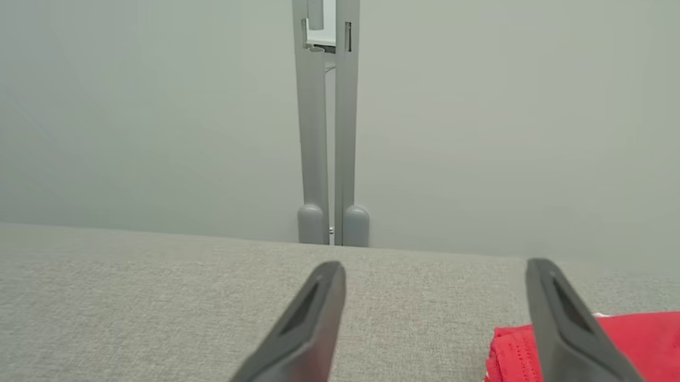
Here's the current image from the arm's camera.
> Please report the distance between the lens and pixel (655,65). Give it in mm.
Around 550 millimetres
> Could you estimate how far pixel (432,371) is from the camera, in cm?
Around 26.8 centimetres
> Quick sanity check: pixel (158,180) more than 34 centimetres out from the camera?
Yes
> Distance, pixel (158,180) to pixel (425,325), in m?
Around 0.542 metres
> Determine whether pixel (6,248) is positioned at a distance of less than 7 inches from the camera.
No
